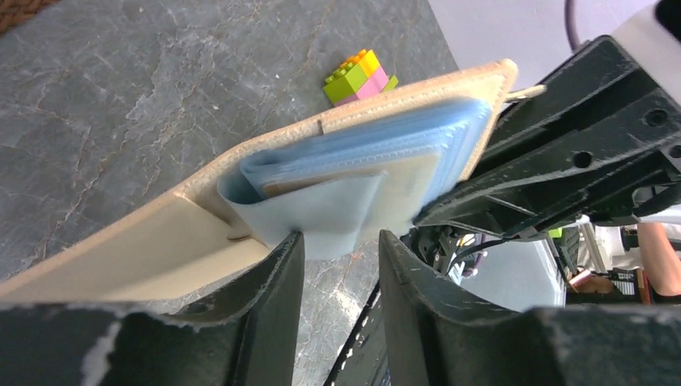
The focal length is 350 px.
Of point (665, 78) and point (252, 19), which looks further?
point (252, 19)

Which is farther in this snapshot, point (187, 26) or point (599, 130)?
point (187, 26)

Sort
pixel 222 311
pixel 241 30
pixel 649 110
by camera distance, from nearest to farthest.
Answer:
pixel 222 311 < pixel 649 110 < pixel 241 30

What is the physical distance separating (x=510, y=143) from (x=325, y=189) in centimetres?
10.4

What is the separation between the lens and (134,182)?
21.1 cm

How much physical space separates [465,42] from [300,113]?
1.407 feet

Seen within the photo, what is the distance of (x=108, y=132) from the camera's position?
0.205 metres

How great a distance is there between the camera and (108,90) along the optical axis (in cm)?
20.9

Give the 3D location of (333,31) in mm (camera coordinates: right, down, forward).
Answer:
(-8, -173, 374)

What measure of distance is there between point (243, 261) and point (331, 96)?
0.751 ft

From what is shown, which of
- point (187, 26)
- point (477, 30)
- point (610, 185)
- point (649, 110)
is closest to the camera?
point (649, 110)

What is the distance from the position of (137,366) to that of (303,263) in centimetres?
9.5

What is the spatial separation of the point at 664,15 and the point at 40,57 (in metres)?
0.312

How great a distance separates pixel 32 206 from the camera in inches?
6.92

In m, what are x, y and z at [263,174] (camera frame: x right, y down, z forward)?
(-0.023, -0.005, 0.104)

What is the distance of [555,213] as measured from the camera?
18.8cm

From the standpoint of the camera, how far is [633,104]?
0.153m

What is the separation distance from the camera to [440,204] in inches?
6.18

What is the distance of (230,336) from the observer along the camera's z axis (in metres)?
0.058

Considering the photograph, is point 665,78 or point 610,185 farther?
point 610,185

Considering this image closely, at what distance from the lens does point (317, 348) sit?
0.948ft

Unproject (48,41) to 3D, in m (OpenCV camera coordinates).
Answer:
(-0.159, -0.082, 0.192)

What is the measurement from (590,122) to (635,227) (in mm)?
1384
